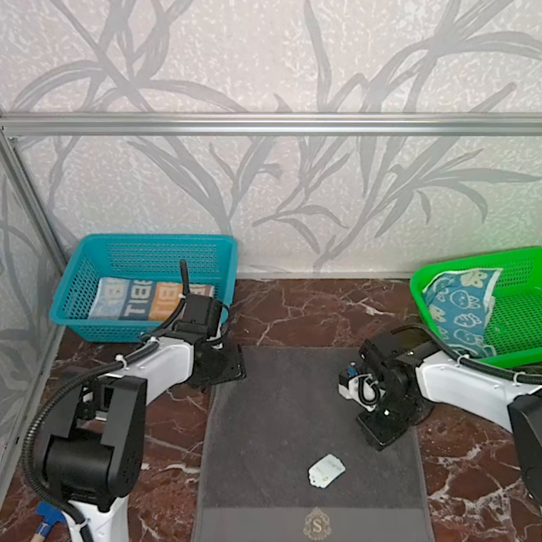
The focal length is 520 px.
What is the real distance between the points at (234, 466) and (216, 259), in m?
0.492
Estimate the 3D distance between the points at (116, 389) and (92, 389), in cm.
4.7
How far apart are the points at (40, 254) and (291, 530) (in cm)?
80.1
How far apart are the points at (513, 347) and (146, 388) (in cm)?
82.3
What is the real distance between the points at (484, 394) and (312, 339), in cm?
54.8
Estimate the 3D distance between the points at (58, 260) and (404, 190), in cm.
78.6
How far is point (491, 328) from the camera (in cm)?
113.6
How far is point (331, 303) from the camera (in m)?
1.194
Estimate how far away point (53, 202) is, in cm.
111.3
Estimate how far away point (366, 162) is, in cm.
105.6
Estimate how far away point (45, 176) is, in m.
1.067
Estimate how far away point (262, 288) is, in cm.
122.3
